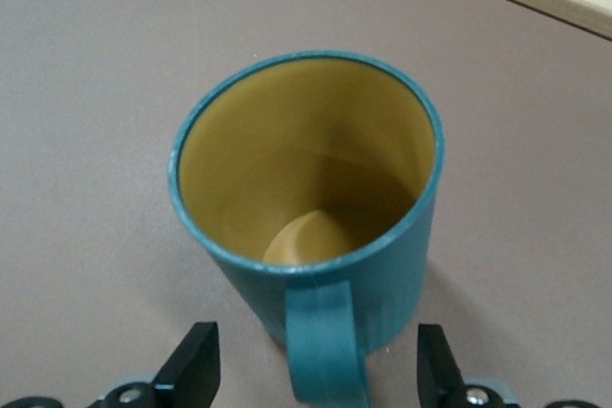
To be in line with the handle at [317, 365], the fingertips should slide 0.003 m to the right.
